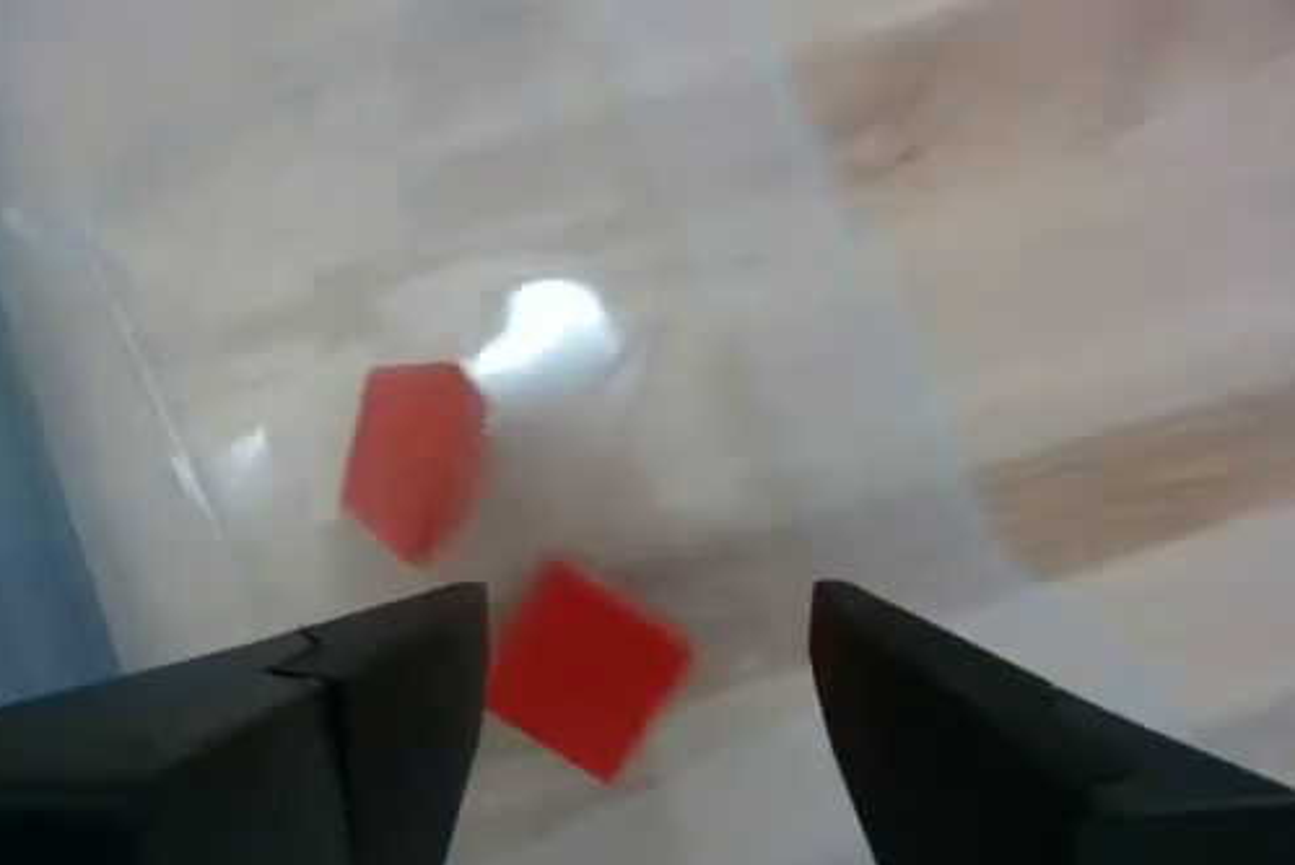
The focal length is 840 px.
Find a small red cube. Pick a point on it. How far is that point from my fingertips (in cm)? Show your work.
Where the fingertips would meet: at (649, 624), depth ~ 11.0 cm
Small red cube: at (590, 658), depth ~ 15.0 cm
Forward = object depth - fingertip depth = 15.0 - 11.0 = 4.0 cm
Right of the fingertips ~ -0.7 cm
Down from the fingertips ~ 1.3 cm
Straight-line distance = sqrt(forward**2 + right**2 + down**2) = sqrt(4.0**2 + (-0.7)**2 + 1.3**2) = 4.3 cm
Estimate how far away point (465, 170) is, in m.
0.184
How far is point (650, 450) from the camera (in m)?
0.187
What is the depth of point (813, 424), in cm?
19.0
